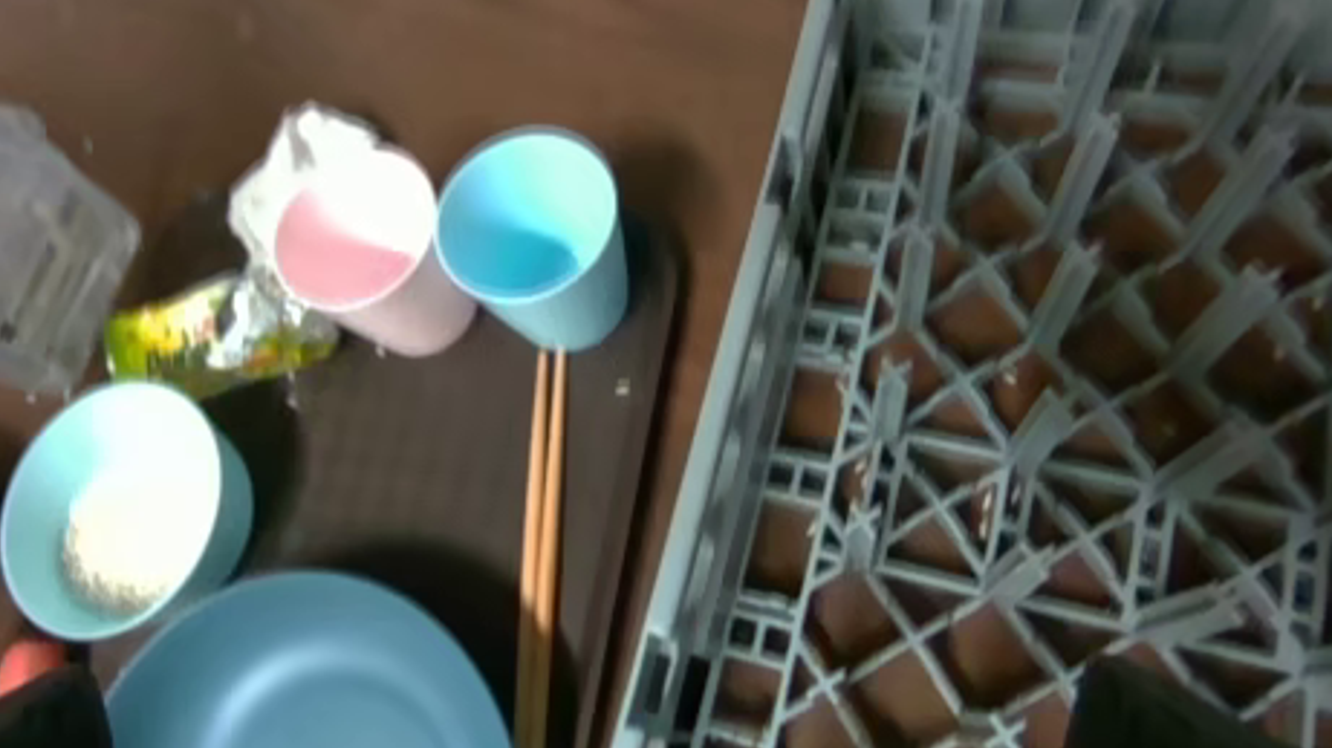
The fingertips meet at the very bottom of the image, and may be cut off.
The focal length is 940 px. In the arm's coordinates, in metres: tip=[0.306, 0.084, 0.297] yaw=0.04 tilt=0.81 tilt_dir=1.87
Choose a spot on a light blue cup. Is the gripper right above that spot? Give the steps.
Light blue cup: pixel (533, 255)
Spot straight below the gripper: (788, 741)
Gap right in the picture ~ -0.102 m
Gap up in the picture ~ 0.210 m
Picture right, in the arm's axes = (cos(yaw), sin(yaw)) = (cos(0.04), sin(0.04)) = (0.999, 0.040)
Picture up, in the arm's axes = (-sin(yaw), cos(yaw)) = (-0.040, 0.999)
Move = gap right * picture right + gap up * picture up = -0.102 * (0.999, 0.040) + 0.210 * (-0.040, 0.999) = (-0.110, 0.206) m
Goal = tip + move = (0.306, 0.084) + (-0.110, 0.206) = (0.196, 0.290) m
Distance to move = sqrt((-0.110)**2 + 0.206**2) = 0.234 m
Lined up (within 0.02 m)? 0.234 >= 0.02, so no
